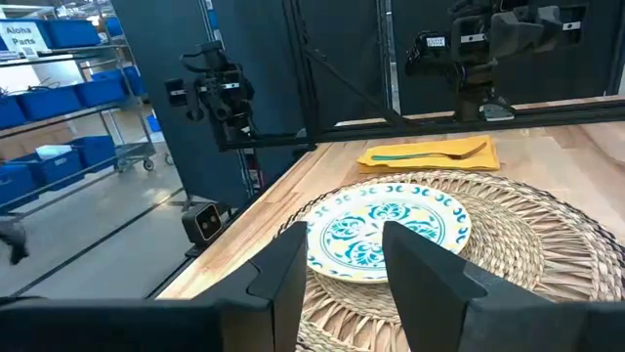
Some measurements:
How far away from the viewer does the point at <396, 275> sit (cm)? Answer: 9.1 cm
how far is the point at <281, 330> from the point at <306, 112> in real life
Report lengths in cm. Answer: 74.4 cm
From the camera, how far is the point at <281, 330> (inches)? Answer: 2.5 in
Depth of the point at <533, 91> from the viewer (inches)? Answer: 49.5 in
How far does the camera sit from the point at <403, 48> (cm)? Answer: 133.0 cm
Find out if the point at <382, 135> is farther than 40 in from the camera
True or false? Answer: False
